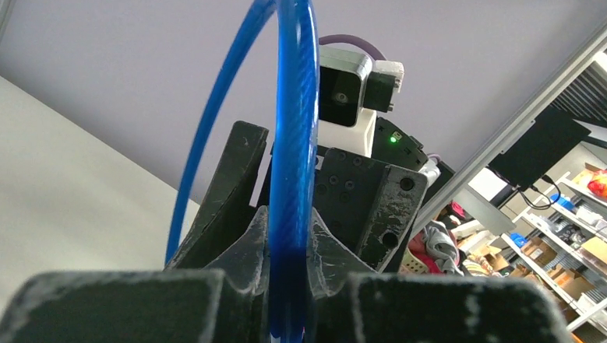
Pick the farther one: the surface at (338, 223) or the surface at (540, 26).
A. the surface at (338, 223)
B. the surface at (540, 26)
B. the surface at (540, 26)
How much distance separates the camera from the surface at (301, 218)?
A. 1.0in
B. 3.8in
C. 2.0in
B. 3.8in
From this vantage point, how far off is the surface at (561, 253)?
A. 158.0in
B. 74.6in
A. 158.0in
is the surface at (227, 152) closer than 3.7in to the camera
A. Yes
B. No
B. No
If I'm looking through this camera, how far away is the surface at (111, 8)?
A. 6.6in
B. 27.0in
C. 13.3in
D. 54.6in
B. 27.0in
